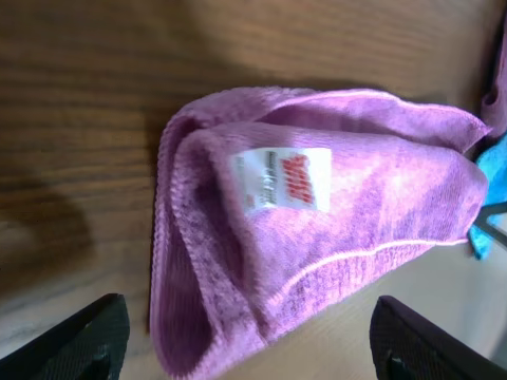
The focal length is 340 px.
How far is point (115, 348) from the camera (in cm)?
8.9
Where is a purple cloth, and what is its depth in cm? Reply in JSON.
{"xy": [503, 101], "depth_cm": 36.5}
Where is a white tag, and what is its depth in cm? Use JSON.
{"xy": [282, 174], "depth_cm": 11.1}
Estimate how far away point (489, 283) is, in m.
0.622
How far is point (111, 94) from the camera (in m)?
0.102
